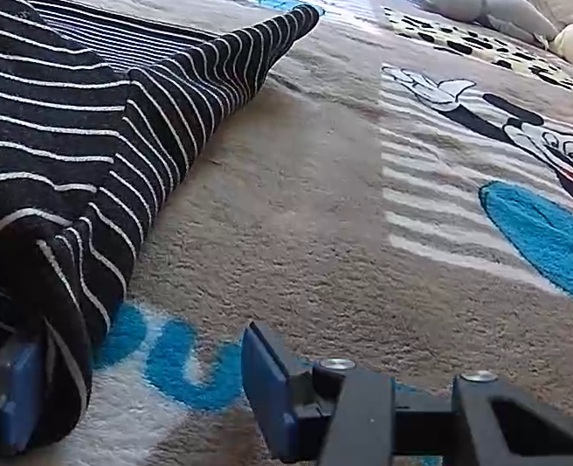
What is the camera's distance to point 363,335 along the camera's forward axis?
0.202 m

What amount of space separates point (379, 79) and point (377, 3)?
507 mm

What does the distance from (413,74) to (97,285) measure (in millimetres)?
431

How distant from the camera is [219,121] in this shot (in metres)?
0.303

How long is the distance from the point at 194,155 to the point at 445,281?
0.366 ft

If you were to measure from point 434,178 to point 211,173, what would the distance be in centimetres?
12.6

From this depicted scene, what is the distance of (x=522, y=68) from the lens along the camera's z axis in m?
0.745

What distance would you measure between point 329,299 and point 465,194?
0.144 meters

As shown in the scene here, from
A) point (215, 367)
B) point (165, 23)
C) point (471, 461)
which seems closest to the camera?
point (471, 461)

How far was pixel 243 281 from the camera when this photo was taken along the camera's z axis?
8.32 inches

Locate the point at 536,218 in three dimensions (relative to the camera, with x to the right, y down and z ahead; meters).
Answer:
(0.133, -0.006, 0.327)

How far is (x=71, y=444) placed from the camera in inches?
5.38

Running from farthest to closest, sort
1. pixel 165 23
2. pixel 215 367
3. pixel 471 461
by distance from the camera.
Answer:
pixel 165 23, pixel 215 367, pixel 471 461

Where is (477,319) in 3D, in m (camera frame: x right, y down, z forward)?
(0.069, 0.031, 0.225)

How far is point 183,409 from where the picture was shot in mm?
157

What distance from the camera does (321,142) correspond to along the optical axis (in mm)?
343

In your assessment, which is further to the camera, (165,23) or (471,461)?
(165,23)

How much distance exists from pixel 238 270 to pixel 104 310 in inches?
2.30

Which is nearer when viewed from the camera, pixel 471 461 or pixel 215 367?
pixel 471 461

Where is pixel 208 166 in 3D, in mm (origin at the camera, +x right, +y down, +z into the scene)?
(-33, -29, 278)

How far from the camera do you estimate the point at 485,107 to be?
508 mm

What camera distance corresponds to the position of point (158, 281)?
0.197 metres
